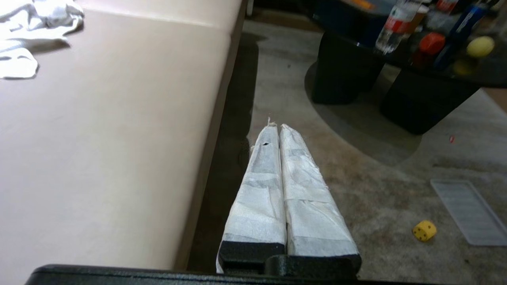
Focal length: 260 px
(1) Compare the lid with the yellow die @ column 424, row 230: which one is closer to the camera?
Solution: the yellow die
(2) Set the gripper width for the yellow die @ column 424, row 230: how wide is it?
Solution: ~2.8 inches
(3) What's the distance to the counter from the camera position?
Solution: ~31.3 inches
